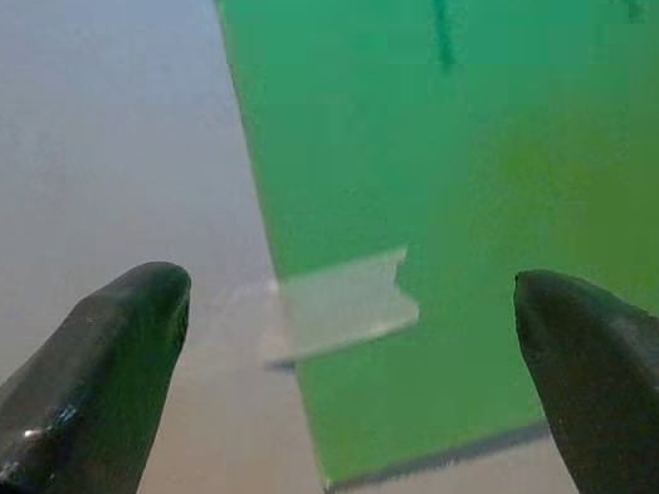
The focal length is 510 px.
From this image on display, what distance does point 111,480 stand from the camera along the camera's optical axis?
6.8cm

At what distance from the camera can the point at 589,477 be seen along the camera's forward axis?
0.077 m

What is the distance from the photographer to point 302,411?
9.71 inches

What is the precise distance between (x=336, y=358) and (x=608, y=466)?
174mm

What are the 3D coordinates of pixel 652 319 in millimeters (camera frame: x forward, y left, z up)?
(74, -46, -10)

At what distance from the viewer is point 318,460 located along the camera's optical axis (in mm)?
260

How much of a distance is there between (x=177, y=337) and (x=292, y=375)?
14.9 centimetres

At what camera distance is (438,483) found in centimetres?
29.3

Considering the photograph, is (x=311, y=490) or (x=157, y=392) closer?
(x=157, y=392)

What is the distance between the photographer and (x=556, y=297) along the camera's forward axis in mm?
88

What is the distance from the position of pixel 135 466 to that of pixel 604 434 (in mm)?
69

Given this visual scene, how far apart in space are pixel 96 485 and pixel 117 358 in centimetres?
1.6

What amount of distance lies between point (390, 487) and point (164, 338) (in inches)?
9.36

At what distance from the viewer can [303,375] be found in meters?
0.240

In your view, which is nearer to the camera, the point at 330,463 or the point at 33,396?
the point at 33,396

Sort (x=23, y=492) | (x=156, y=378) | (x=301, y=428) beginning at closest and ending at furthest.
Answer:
(x=23, y=492), (x=156, y=378), (x=301, y=428)

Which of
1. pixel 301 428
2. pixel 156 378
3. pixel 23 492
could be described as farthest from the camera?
pixel 301 428

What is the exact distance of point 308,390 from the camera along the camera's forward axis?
243 millimetres

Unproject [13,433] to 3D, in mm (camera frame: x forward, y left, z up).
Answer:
(55, 35, -21)

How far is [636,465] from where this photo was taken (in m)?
0.066

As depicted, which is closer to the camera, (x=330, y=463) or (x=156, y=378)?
(x=156, y=378)

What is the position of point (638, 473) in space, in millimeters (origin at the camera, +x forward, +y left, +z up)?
(66, -39, -29)
